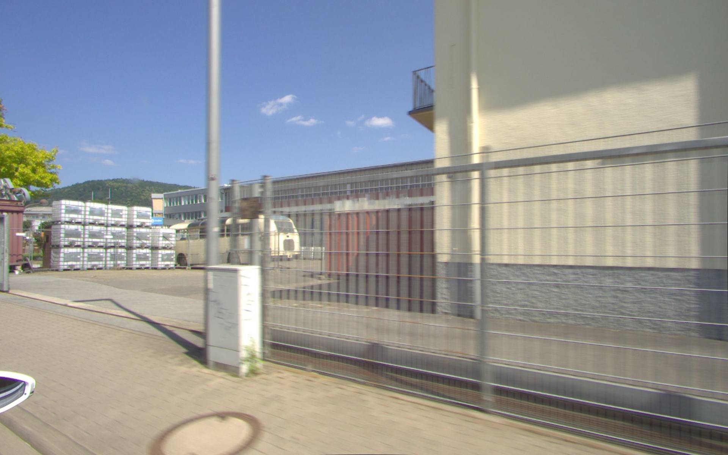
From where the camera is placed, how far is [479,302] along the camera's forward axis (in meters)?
6.53

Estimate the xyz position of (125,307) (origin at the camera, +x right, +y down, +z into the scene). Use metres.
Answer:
(-5.26, 1.54, 8.19)

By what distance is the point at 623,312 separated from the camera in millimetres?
5528

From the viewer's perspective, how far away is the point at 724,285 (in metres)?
4.90

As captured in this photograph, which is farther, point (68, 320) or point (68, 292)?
point (68, 292)

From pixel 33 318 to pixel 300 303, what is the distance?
4987 mm

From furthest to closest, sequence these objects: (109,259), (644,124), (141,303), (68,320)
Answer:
(109,259), (141,303), (68,320), (644,124)

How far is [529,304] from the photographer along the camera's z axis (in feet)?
20.2

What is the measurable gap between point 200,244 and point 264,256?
19.5 metres

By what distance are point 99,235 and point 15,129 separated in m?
14.1

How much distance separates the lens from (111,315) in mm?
6932

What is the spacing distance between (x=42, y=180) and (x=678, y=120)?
1381 inches

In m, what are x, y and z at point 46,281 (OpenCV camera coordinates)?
(-10.68, 1.52, 12.48)

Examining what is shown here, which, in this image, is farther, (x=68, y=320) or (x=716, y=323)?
(x=68, y=320)

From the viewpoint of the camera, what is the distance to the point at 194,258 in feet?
72.9

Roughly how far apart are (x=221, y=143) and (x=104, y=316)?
464 centimetres

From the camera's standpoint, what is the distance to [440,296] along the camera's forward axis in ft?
23.0

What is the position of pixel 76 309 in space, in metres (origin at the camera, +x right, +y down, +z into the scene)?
(-5.80, 1.46, 7.49)

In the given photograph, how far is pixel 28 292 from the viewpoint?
32.7ft

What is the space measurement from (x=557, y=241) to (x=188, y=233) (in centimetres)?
2068

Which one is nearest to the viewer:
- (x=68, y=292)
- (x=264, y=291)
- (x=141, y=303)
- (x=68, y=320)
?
(x=264, y=291)

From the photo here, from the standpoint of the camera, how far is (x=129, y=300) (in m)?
9.09

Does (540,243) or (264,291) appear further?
(540,243)
